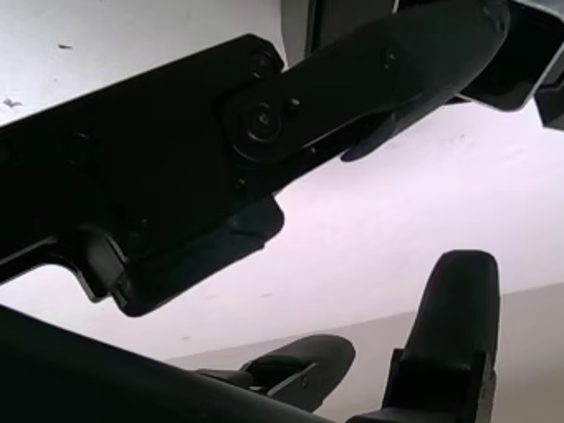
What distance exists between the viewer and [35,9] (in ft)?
0.65

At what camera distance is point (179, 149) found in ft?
0.28

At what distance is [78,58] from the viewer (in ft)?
0.72

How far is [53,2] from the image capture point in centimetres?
19.6

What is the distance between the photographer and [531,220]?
46.1 centimetres

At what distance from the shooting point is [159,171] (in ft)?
0.27

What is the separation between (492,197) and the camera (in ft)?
1.32

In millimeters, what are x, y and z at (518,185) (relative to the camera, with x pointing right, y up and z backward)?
(144, 16, -391)

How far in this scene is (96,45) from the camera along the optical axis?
0.21 metres

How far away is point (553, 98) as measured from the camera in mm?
237
